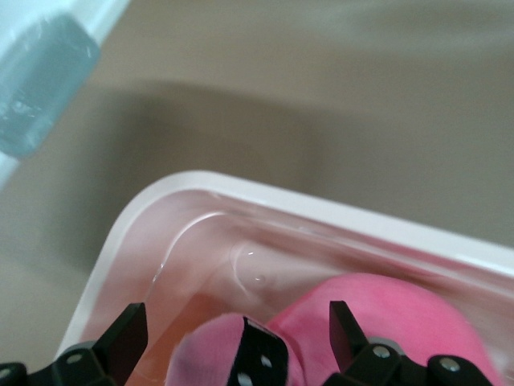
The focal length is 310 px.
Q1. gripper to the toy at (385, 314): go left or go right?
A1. right

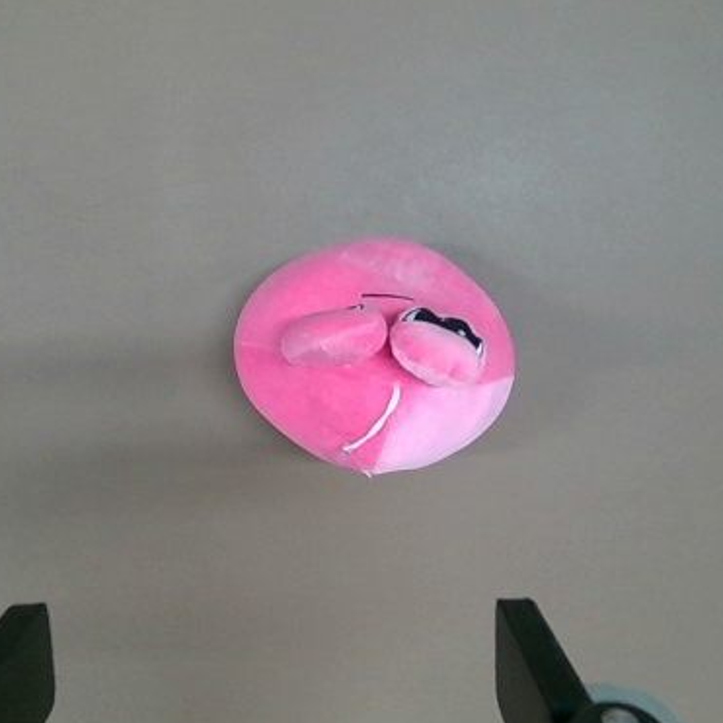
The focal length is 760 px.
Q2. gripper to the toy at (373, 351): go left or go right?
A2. right

